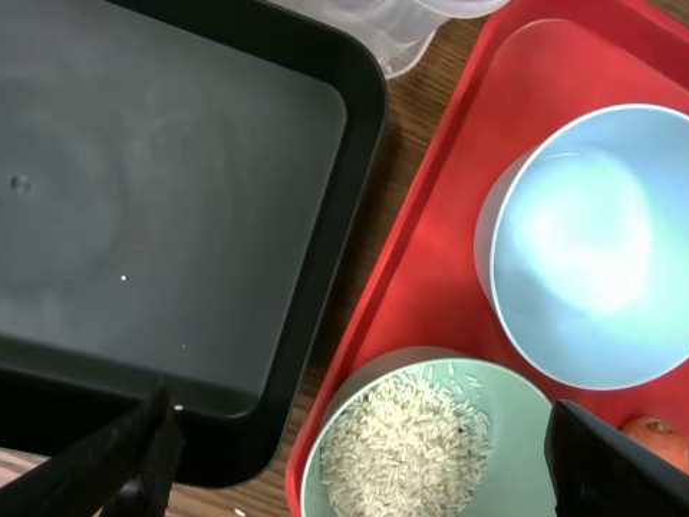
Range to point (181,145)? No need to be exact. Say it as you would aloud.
Twenty-one centimetres.
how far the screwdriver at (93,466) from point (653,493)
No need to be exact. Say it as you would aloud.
Screwdriver not visible.
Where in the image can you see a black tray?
(118,187)
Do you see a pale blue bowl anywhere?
Yes.
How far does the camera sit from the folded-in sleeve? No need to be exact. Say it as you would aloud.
No folded-in sleeve visible.
